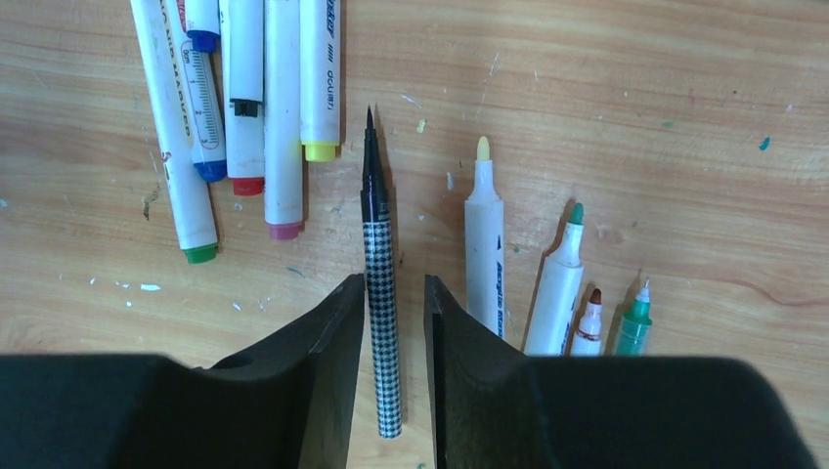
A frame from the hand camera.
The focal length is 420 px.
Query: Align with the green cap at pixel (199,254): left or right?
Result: Left.
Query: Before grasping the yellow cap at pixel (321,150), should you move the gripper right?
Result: No.
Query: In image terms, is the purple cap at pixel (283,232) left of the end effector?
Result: Yes.
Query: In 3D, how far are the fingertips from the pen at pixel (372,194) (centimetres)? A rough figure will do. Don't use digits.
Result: Three centimetres.
